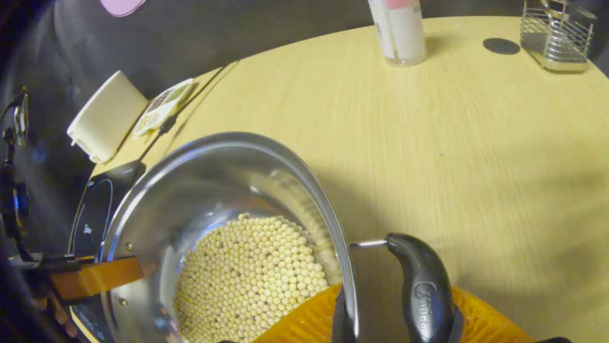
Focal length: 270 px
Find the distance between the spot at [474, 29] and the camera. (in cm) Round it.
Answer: 31 centimeters
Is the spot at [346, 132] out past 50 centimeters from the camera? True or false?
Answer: false
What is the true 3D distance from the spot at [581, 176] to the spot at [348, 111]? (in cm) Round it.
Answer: 26 centimeters
